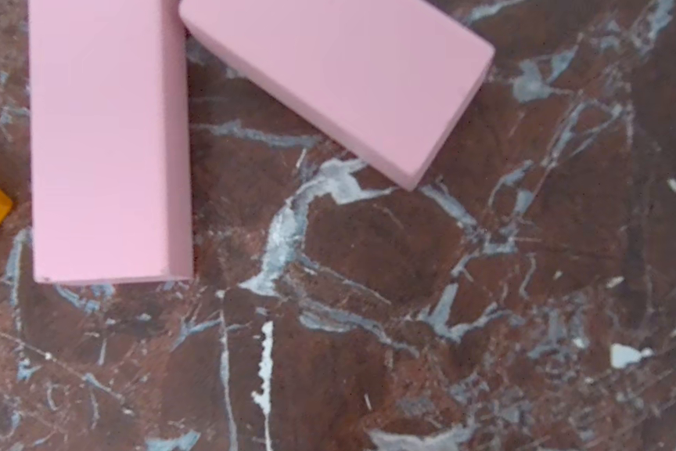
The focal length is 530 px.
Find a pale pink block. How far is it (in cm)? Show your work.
Position in the image: (112, 193)
Edges: (30, 130), (187, 126)
Size in the image = sqrt((187 - 30)^2 + (130 - 126)^2) = 157 px
Actual size: about 3.2 cm
Depth = focal length * actual size / size in the image = 530 * 3.2 / 157 = 10.8 cm
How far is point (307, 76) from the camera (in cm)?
10.8
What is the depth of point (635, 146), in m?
0.12
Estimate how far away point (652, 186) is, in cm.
11.7
